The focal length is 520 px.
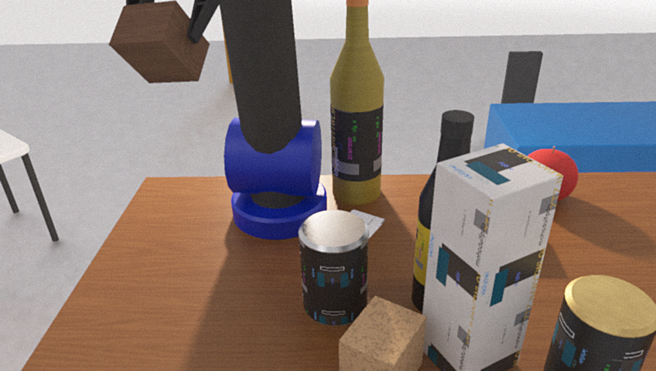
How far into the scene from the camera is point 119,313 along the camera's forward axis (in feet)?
1.96

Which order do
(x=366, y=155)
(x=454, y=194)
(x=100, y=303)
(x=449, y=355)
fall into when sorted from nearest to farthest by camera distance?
(x=454, y=194) → (x=449, y=355) → (x=100, y=303) → (x=366, y=155)

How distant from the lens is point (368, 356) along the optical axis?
456 mm

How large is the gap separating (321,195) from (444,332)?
30.4 cm

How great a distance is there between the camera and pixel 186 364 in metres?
0.53

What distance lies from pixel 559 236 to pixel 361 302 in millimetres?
313

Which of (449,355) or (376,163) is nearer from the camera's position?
(449,355)

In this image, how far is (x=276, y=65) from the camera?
23.41 inches

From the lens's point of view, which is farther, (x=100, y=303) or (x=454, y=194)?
(x=100, y=303)

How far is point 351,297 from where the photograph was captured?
55.2cm

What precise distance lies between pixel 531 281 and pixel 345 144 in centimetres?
34.9

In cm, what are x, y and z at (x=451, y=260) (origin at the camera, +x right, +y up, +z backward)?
(10.7, -6.5, -44.9)

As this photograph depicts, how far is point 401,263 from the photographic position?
663 mm

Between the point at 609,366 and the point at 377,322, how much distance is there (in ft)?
0.65

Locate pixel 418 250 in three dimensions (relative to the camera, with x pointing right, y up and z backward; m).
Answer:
(0.098, -0.070, -0.556)

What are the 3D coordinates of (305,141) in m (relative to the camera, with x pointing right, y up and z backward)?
(-0.029, 0.056, -0.664)

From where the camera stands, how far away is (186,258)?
2.237 ft

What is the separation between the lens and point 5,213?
8.160 feet

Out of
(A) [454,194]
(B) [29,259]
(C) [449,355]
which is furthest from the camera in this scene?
(B) [29,259]

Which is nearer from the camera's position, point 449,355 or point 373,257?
point 449,355

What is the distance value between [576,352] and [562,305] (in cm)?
4.0

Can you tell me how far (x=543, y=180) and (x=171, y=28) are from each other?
292 millimetres

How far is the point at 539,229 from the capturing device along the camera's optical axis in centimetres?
42.8
